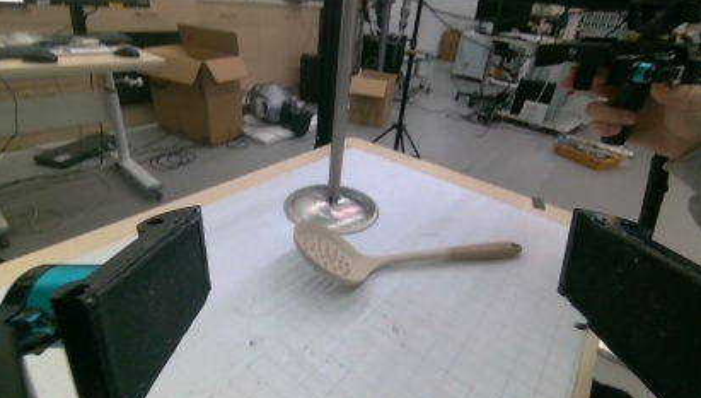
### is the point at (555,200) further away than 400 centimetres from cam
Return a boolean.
false

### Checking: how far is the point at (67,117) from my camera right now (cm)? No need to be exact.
167 centimetres

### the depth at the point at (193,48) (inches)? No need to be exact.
91 inches

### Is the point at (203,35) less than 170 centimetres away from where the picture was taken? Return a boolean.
false

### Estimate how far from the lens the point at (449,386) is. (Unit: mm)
336 millimetres

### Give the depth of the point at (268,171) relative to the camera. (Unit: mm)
684 millimetres

